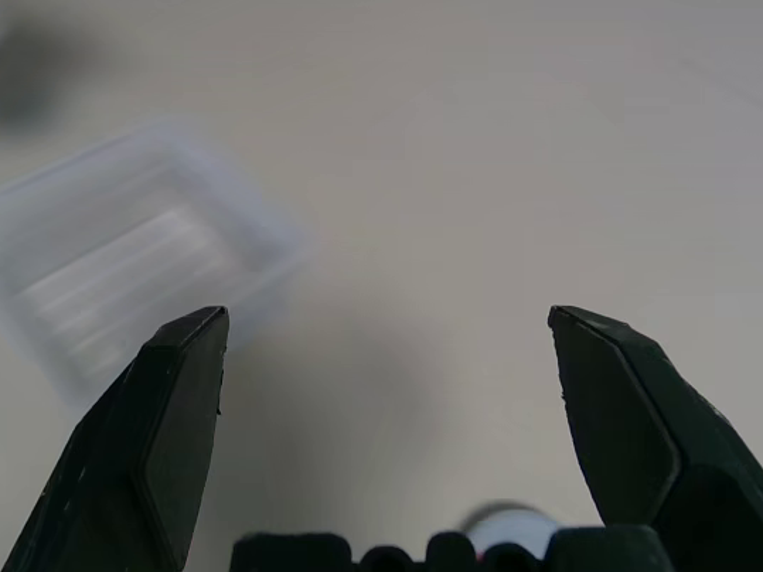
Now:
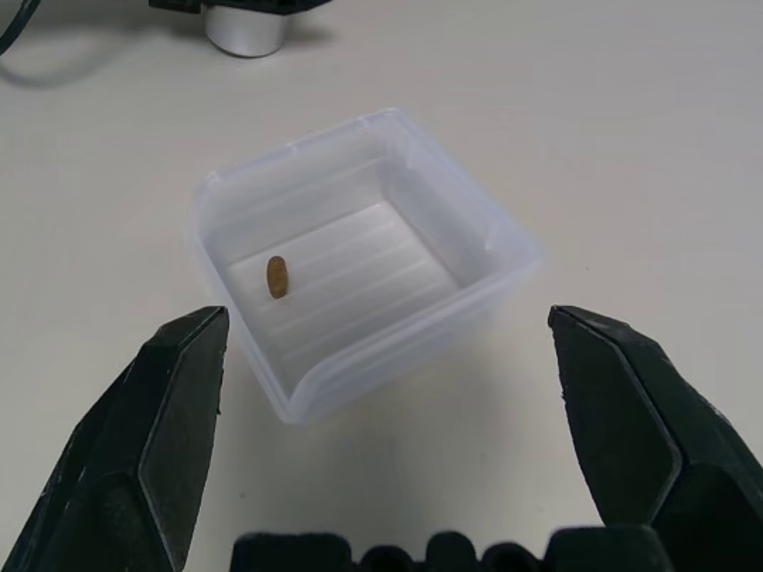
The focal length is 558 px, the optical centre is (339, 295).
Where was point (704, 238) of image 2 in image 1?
[472, 203]
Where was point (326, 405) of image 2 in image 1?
hidden
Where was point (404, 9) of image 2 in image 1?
[193, 12]
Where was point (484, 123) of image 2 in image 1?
[277, 119]
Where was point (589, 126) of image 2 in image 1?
[372, 113]
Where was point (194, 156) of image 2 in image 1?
out of view
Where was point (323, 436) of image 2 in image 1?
hidden
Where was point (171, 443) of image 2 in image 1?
on the gripper
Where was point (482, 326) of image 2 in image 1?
[282, 309]
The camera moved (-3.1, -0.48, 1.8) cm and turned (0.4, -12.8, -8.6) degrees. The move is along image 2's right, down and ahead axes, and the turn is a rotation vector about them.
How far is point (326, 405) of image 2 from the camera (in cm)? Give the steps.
In image 1: hidden, so can't triangulate
Estimated depth ≈ 22.1 cm
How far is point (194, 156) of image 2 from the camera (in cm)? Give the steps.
In image 1: out of view, so can't triangulate
Estimated depth ≈ 32.0 cm
